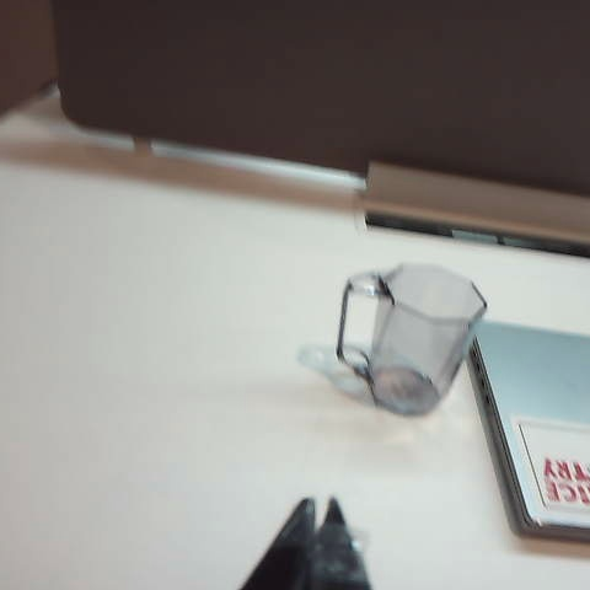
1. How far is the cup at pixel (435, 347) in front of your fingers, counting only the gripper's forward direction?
271 millimeters along the approach axis.
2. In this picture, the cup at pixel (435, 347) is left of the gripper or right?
Right!
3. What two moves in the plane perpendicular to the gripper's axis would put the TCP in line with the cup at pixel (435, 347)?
Go 51 millimeters right and 148 millimeters down.
